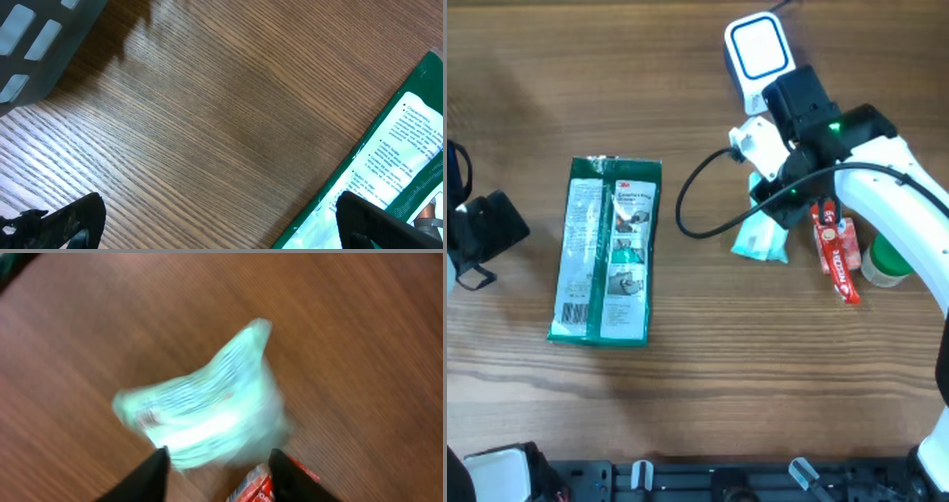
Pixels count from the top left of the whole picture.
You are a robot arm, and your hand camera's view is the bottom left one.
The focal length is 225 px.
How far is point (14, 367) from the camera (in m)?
0.178
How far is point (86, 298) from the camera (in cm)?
16.9
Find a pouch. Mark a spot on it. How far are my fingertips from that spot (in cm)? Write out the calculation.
Where the fingertips would meet: pixel (218, 459), depth ≈ 9.5 cm
Pouch: pixel (204, 409), depth ≈ 17.6 cm
Forward = object depth - fingertip depth = 17.6 - 9.5 = 8.1 cm
Right of the fingertips ≈ -1.1 cm
Down from the fingertips ≈ -1.0 cm
Total distance = √(forward² + right² + down²) = √(8.1² + (-1.1)² + (-1.0)²) = 8.2 cm
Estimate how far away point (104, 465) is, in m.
0.194
